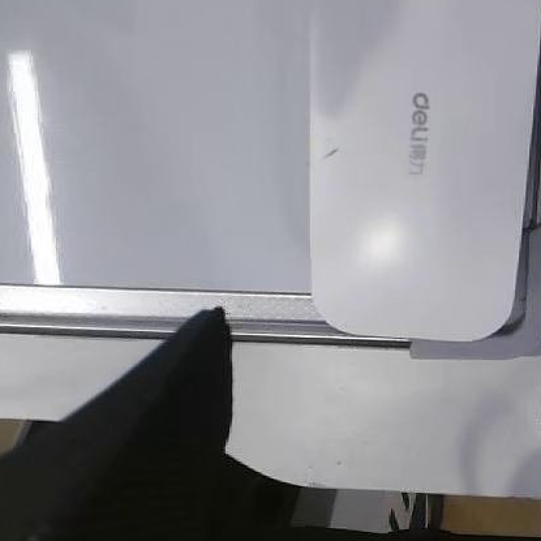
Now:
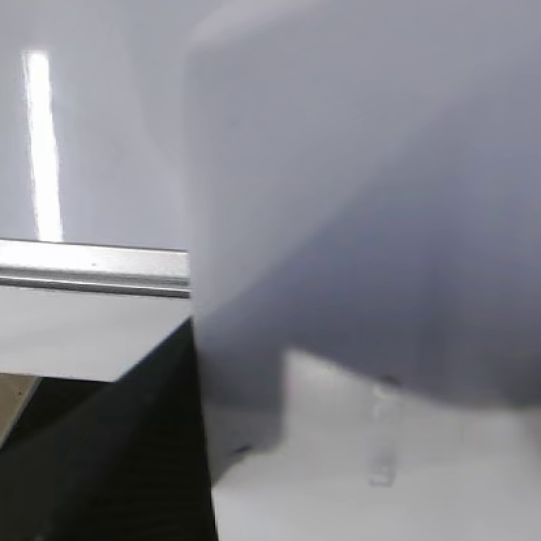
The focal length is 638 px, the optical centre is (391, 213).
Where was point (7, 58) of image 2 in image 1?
out of view
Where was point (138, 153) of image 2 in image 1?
[139, 187]
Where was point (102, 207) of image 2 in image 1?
[103, 245]
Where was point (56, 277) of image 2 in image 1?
[58, 321]
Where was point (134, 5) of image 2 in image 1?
[129, 31]
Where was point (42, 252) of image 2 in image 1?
[41, 295]
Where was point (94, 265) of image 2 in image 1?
[97, 307]
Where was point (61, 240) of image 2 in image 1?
[61, 281]
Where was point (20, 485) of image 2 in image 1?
on the gripper
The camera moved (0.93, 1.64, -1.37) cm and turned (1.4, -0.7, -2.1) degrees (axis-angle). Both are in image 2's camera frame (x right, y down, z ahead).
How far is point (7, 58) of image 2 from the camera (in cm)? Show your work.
Match in image 1: out of view, so can't triangulate
Depth by eye ≈ 24.4 cm
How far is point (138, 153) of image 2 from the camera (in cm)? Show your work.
Match in image 1: (139, 187)
Lens distortion: small
Corrected for the turn = (139, 187) rotated by (-1.4, 0.7, 2.1) degrees = (149, 194)
Parallax in y = 194 - 153 = 41 px
Pixels from centre = 194 - 213 = -19 px
Depth = (focal length · move down - pixels from centre · move ahead) / parallax = (638 · 1.64 - (-19) · (-1.37)) / 41 = (1046.32 - 26.03) / 41 = 1020.29 / 41 = 24.9 cm
